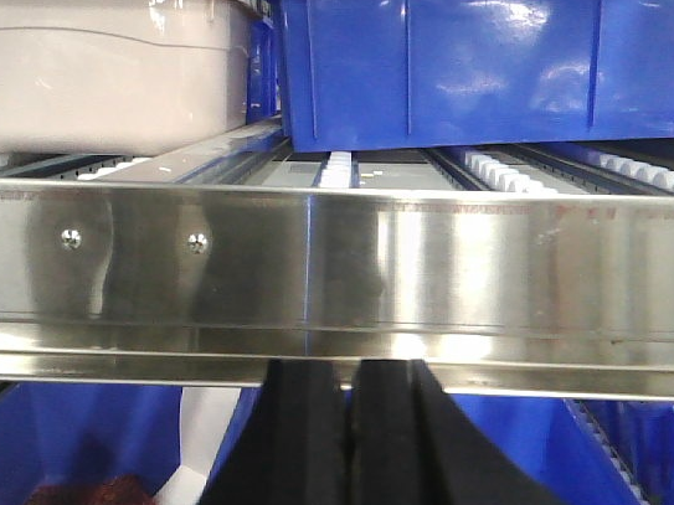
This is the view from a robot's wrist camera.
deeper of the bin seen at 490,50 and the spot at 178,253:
bin seen at 490,50
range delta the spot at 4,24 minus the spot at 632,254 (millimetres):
232
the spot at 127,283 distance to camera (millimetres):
277
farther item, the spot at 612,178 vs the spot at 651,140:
spot at 651,140
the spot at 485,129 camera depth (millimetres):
646
